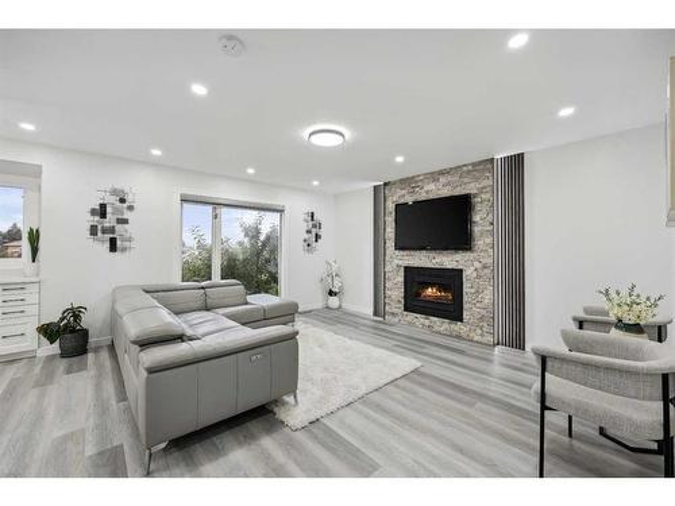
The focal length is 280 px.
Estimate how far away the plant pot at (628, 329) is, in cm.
193.5
